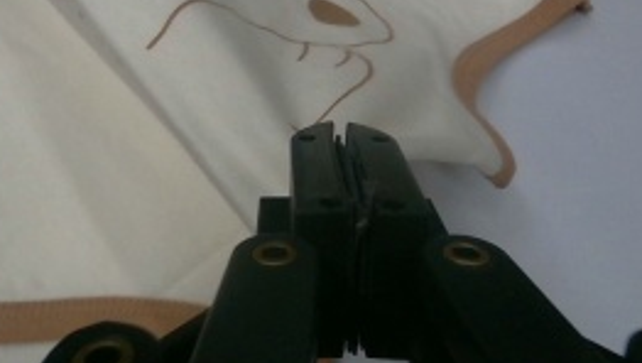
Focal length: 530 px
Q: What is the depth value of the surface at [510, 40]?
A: ~22.6 cm
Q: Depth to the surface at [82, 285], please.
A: ~16.6 cm
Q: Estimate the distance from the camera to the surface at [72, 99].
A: ~19.4 cm
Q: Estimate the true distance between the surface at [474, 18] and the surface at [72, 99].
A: ~17.1 cm
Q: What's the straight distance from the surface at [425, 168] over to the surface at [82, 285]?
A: ~12.2 cm
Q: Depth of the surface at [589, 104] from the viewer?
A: ~21.6 cm
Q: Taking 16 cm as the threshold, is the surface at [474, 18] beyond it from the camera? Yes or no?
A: yes
